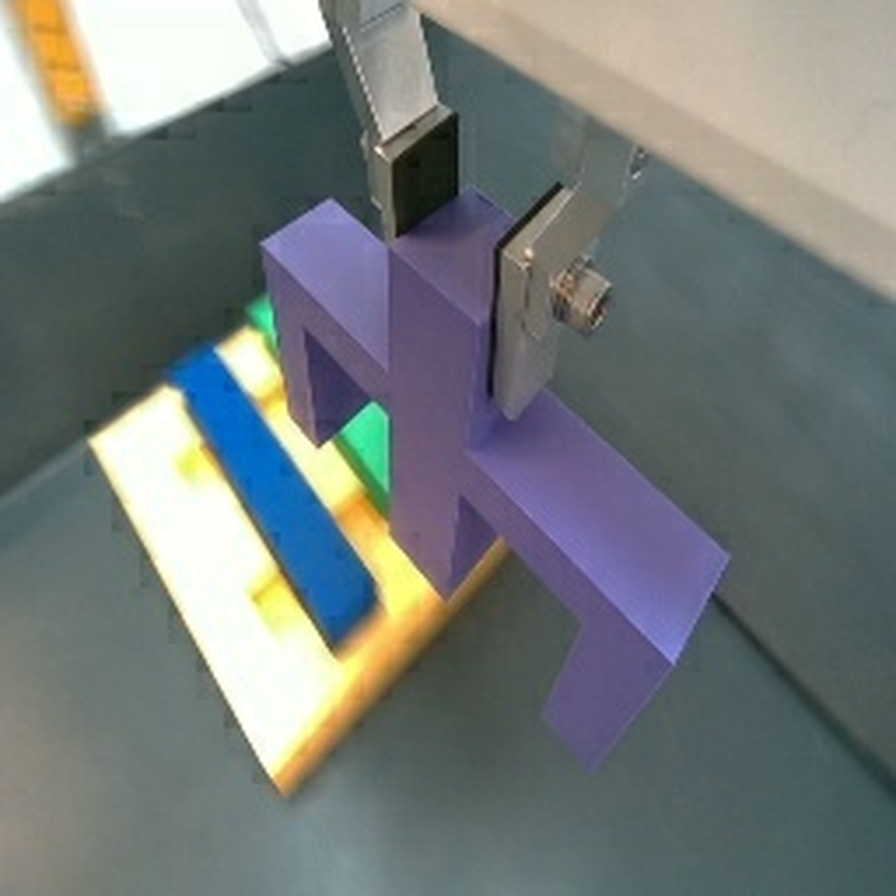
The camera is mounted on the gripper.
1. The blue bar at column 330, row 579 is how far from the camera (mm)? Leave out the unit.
332
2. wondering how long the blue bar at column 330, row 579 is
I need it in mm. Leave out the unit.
196
